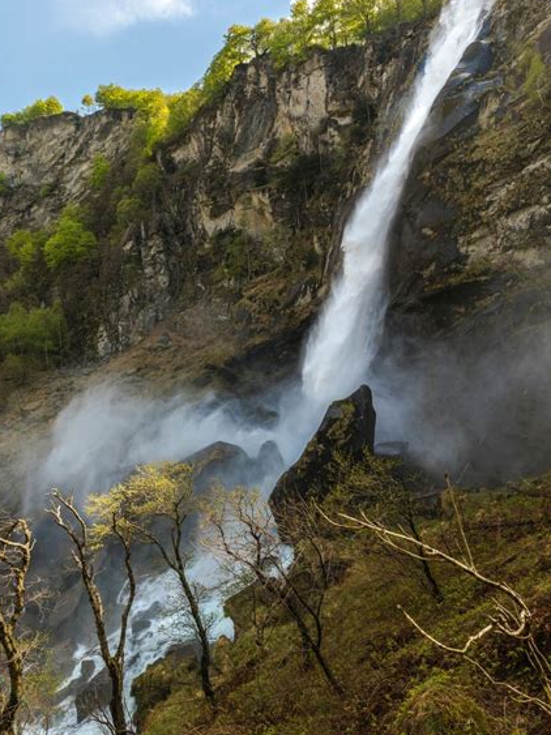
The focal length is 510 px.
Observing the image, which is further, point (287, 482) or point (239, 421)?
point (239, 421)

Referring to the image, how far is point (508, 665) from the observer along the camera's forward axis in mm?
7164

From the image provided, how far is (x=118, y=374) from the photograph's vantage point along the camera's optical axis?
141 feet

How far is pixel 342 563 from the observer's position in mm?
18029

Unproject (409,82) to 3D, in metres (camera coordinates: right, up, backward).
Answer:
(9.85, 20.96, -36.63)

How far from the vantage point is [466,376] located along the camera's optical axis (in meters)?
22.9

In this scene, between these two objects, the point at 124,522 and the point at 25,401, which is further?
the point at 25,401

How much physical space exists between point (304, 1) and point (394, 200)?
29294mm

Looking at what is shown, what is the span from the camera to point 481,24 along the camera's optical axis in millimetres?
31707

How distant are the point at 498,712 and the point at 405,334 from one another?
2203 cm

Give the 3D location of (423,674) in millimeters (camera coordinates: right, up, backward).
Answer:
(2445, -5054, -8535)

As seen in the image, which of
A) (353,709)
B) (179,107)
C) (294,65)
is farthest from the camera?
(179,107)

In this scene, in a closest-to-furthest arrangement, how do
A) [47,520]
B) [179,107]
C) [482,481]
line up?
[482,481] → [47,520] → [179,107]

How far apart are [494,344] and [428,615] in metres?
13.8

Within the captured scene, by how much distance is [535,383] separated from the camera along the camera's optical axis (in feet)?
63.2

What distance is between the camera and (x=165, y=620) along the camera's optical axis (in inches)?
947

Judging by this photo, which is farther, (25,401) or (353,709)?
(25,401)

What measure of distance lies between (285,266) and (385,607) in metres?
31.2

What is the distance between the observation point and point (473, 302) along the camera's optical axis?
77.7 feet

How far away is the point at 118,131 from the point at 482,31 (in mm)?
51121

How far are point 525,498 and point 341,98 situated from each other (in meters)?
36.9

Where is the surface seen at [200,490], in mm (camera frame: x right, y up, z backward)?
(-4233, -6896, -28752)

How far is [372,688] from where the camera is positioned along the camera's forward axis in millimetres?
9473
